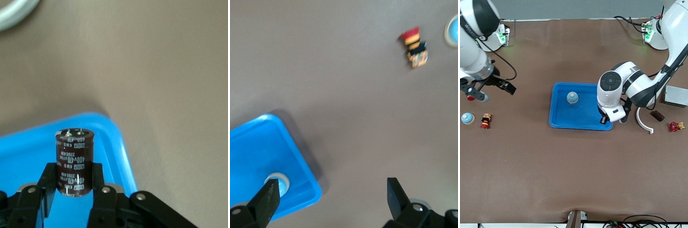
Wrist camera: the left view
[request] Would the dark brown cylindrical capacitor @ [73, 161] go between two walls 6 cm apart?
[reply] yes
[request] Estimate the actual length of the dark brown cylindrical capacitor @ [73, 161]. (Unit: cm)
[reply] 5.1 cm
